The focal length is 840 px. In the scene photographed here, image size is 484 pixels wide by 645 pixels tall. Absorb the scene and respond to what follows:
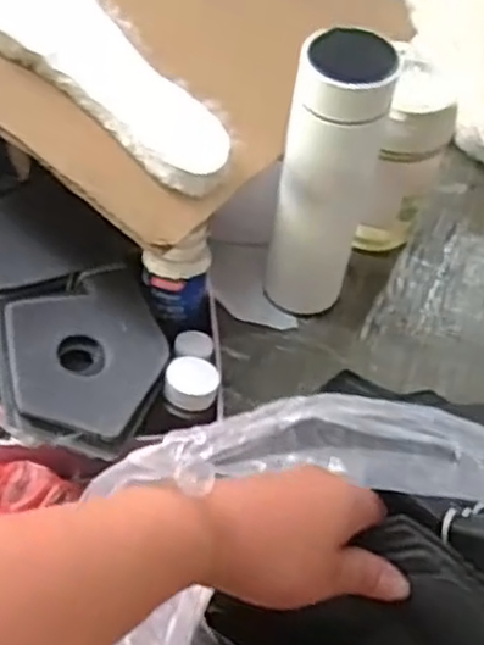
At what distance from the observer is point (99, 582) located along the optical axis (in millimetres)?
312

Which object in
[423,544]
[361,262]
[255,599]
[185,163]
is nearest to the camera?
[255,599]

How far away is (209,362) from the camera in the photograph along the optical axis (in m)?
0.59

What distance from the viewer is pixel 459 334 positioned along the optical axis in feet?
2.31

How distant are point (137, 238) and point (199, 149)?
0.268 feet

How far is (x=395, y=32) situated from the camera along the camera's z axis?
0.89 metres

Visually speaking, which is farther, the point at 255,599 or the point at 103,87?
the point at 103,87

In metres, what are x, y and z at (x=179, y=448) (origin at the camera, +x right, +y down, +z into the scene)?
(-0.025, 0.051, 0.337)

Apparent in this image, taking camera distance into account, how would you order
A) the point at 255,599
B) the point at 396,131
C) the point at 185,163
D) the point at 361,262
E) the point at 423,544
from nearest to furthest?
the point at 255,599
the point at 423,544
the point at 185,163
the point at 396,131
the point at 361,262

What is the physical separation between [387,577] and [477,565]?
0.04m

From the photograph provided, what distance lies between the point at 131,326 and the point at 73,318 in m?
0.04

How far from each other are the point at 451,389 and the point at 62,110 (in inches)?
14.20

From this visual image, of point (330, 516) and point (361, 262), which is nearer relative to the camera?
point (330, 516)

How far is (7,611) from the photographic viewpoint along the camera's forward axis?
0.942 ft

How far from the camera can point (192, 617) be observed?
41.8 cm

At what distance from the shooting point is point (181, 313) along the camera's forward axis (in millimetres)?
620

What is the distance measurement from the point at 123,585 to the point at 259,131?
1.763 ft

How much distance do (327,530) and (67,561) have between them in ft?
0.41

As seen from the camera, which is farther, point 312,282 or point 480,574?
point 312,282

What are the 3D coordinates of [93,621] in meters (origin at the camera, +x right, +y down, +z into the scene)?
(-0.057, 0.114, 0.311)

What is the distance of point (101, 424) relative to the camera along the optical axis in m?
0.54

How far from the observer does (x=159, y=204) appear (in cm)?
54.3

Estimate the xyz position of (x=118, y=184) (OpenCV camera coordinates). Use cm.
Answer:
(-7.9, -8.8, 53.7)
